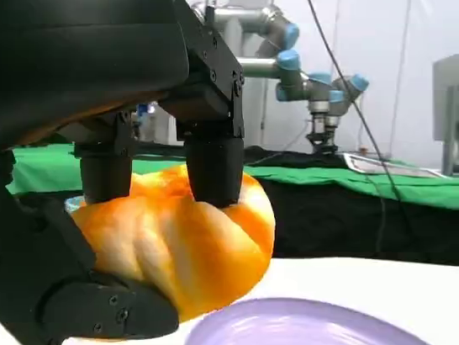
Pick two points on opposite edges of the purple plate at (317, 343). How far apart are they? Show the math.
True size ≈ 18.2 cm
Edges: (188, 335), (414, 335)
Size in the image = 414 − 188 = 226 px
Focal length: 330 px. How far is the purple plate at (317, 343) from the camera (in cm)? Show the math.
Distance = focal length × true size / size in the image = 330 × 18.2 / 226 = 26.6 cm
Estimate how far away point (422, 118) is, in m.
1.913
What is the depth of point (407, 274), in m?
0.469
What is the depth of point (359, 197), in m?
0.753
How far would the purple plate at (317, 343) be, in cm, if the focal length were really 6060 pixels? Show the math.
Distance = focal length × true size / size in the image = 6060 × 18.2 / 226 = 488.0 cm
